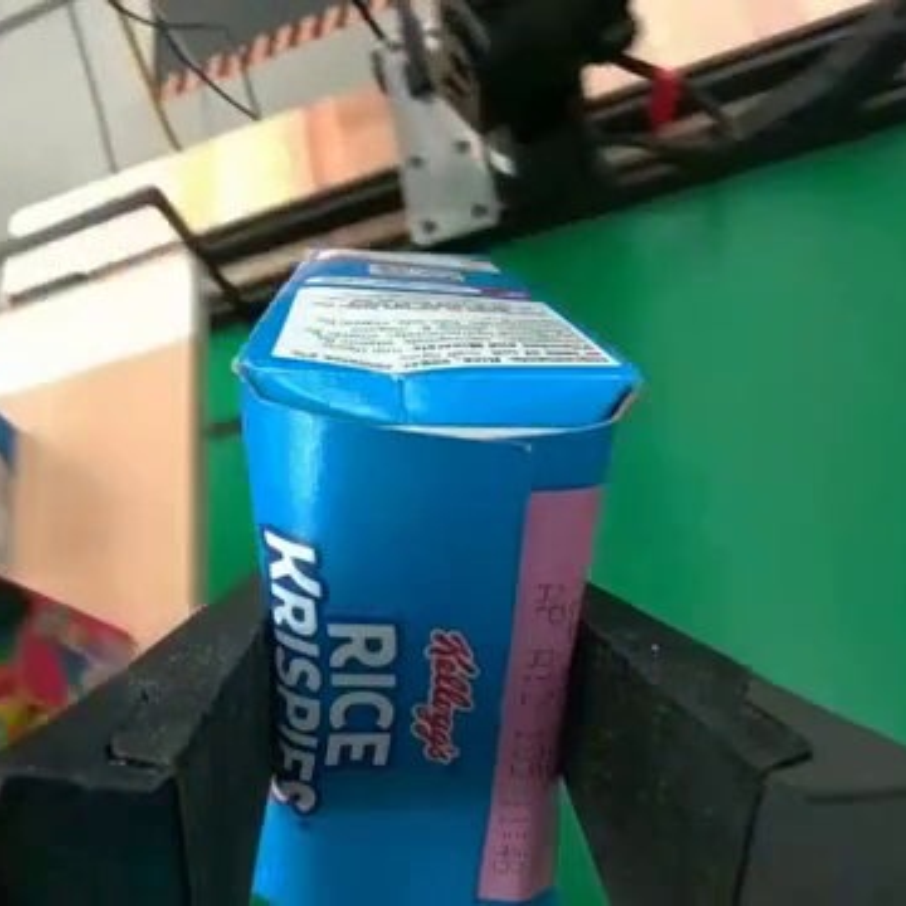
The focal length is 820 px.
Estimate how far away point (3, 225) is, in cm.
206.7
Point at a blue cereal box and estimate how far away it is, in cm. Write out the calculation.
Pixel: (434, 398)
Endpoints: (262, 578), (582, 578)
Size in pixels = 582 − 262 = 320 px
Real size ≈ 3.3 cm
Distance from the camera = focal length × real size / size in pixels = 820 × 3.3 / 320 = 8.5 cm
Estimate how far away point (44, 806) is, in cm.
3.8
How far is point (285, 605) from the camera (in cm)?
8.6
